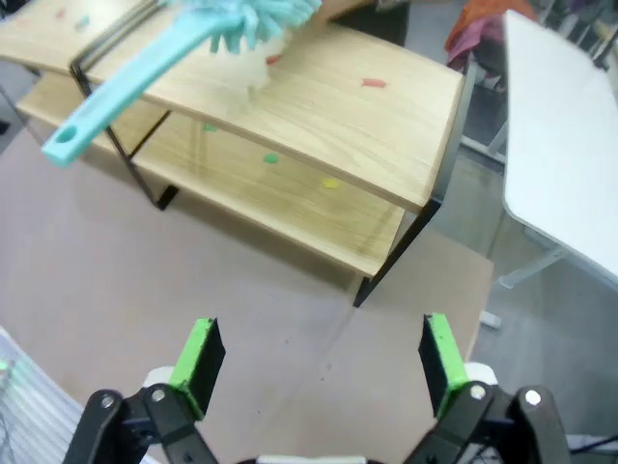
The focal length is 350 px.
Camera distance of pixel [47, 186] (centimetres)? 63 cm
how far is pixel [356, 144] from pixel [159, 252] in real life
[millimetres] 448 mm
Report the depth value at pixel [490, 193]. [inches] 70 in
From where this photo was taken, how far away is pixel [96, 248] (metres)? 0.59 m
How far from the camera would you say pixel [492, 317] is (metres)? 1.47 m
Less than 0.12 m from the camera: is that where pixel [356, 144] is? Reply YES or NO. NO
